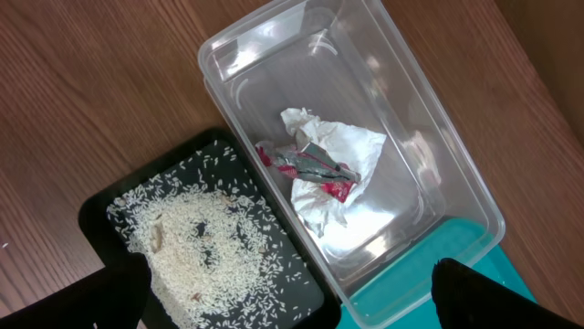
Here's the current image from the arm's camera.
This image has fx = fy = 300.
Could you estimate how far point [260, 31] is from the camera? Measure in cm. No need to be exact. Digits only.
29

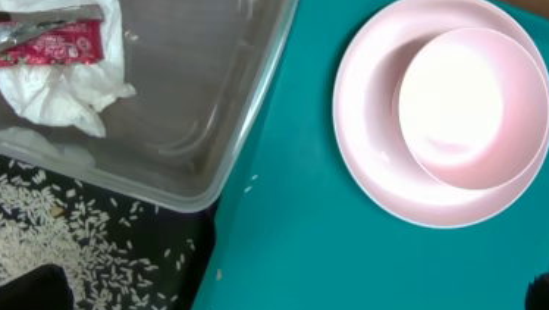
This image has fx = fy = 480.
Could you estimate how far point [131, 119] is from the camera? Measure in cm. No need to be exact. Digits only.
36

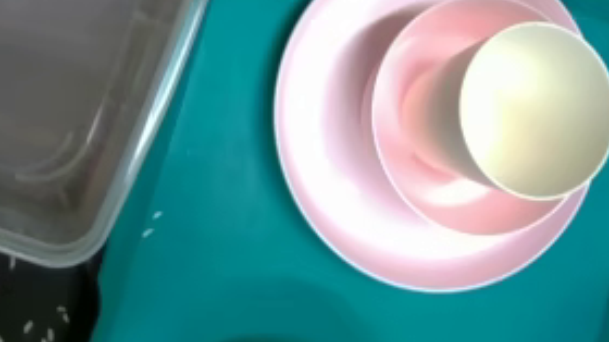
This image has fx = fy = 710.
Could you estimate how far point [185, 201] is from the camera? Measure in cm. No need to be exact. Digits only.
37

